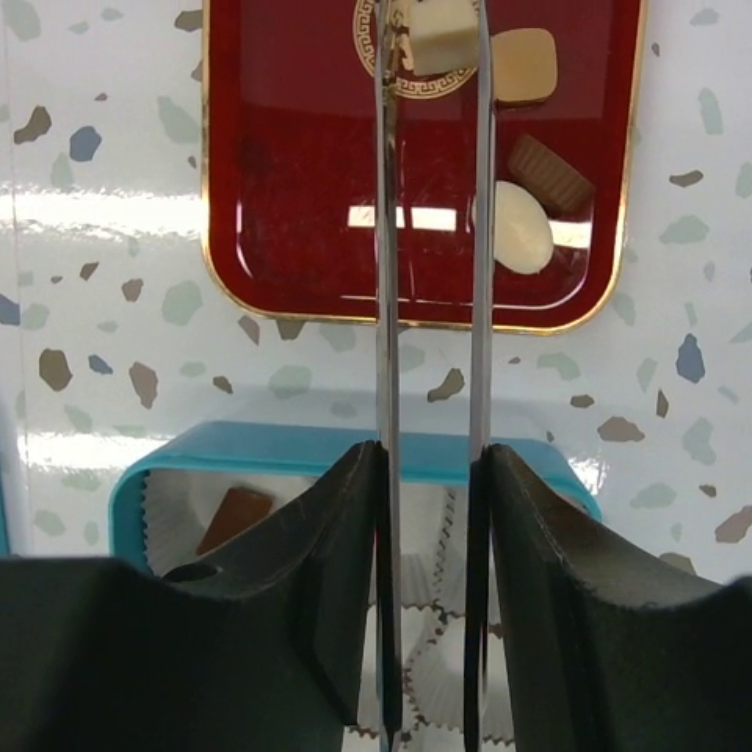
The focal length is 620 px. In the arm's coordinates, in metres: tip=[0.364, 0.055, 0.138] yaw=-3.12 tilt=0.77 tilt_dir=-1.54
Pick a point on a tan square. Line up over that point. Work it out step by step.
Tan square: at (524, 63)
Going straight down, the gripper lands at: (436, 396)
Offset right in the picture: about 0.034 m
Offset up in the picture: about 0.134 m
Picture right, in the arm's axes = (cos(yaw), sin(yaw)) = (cos(-3.12), sin(-3.12)) = (-1.000, -0.022)
Picture up, in the arm's axes = (-sin(yaw), cos(yaw)) = (0.022, -1.000)
Move = offset right * picture right + offset up * picture up = 0.034 * (-1.000, -0.022) + 0.134 * (0.022, -1.000) = (-0.031, -0.135) m
New position = tip + move = (0.364, 0.055) + (-0.031, -0.135) = (0.333, -0.080) m
Distance to move = sqrt((-0.031)^2 + (-0.135)^2) = 0.139 m
Already lined up (within 0.02 m)? 0.139 >= 0.02, so no
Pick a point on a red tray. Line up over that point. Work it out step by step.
Red tray: at (285, 188)
Going straight down, the gripper lands at: (436, 396)
Offset right in the picture: about -0.064 m
Offset up in the picture: about 0.088 m
Picture right, in the arm's axes = (cos(yaw), sin(yaw)) = (cos(-3.12), sin(-3.12)) = (-1.000, -0.022)
Picture up, in the arm's axes = (-sin(yaw), cos(yaw)) = (0.022, -1.000)
Move = offset right * picture right + offset up * picture up = -0.064 * (-1.000, -0.022) + 0.088 * (0.022, -1.000) = (0.066, -0.087) m
New position = tip + move = (0.364, 0.055) + (0.066, -0.087) = (0.430, -0.032) m
Distance to move = sqrt(0.066^2 + (-0.087)^2) = 0.109 m
Already lined up (within 0.02 m)? 0.109 >= 0.02, so no
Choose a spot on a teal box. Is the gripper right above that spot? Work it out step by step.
Teal box: at (317, 451)
Going straight down, the gripper lands at: (436, 396)
Offset right in the picture: about -0.046 m
Offset up in the picture: about -0.018 m
Picture right, in the arm's axes = (cos(yaw), sin(yaw)) = (cos(-3.12), sin(-3.12)) = (-1.000, -0.022)
Picture up, in the arm's axes = (-sin(yaw), cos(yaw)) = (0.022, -1.000)
Move = offset right * picture right + offset up * picture up = -0.046 * (-1.000, -0.022) + (-0.018) * (0.022, -1.000) = (0.046, 0.019) m
New position = tip + move = (0.364, 0.055) + (0.046, 0.019) = (0.410, 0.074) m
Distance to move = sqrt(0.046^2 + 0.019^2) = 0.050 m
Lined up (within 0.02 m)? 0.050 >= 0.02, so no
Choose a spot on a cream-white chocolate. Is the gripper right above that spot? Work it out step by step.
Cream-white chocolate: at (436, 35)
Going straight down, the gripper lands at: (436, 396)
Offset right in the picture: about -0.001 m
Offset up in the picture: about 0.142 m
Picture right, in the arm's axes = (cos(yaw), sin(yaw)) = (cos(-3.12), sin(-3.12)) = (-1.000, -0.022)
Picture up, in the arm's axes = (-sin(yaw), cos(yaw)) = (0.022, -1.000)
Move = offset right * picture right + offset up * picture up = -0.001 * (-1.000, -0.022) + 0.142 * (0.022, -1.000) = (0.004, -0.142) m
New position = tip + move = (0.364, 0.055) + (0.004, -0.142) = (0.368, -0.087) m
Distance to move = sqrt(0.004^2 + (-0.142)^2) = 0.142 m
Lined up (within 0.02 m)? 0.142 >= 0.02, so no
